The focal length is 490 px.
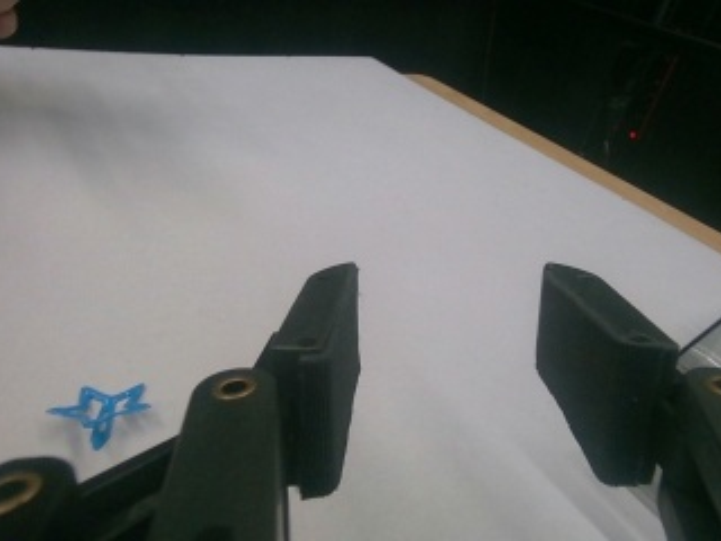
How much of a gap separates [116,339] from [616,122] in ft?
7.149

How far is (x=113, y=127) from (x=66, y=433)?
0.259 metres

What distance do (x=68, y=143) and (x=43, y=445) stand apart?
0.234 m

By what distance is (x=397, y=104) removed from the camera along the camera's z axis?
1.720ft

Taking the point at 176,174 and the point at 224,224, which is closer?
the point at 224,224

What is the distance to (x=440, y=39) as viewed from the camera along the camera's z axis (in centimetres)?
133.3

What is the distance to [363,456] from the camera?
18.3 centimetres

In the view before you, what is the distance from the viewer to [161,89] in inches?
17.41

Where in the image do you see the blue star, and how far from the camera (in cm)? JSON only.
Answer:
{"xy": [98, 409], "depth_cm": 18.3}

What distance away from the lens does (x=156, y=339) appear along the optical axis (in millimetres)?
213

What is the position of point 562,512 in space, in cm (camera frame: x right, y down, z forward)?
(7.4, 8.9, 17.5)

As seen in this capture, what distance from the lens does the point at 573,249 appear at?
336 millimetres

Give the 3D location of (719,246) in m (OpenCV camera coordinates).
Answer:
(0.316, -0.021, 0.405)

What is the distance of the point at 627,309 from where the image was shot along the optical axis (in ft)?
0.253

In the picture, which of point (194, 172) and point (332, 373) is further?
point (194, 172)

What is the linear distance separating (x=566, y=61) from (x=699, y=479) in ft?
5.734

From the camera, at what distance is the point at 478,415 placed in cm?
20.5

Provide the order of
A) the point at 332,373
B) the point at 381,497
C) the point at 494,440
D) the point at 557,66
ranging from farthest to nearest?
1. the point at 557,66
2. the point at 494,440
3. the point at 381,497
4. the point at 332,373
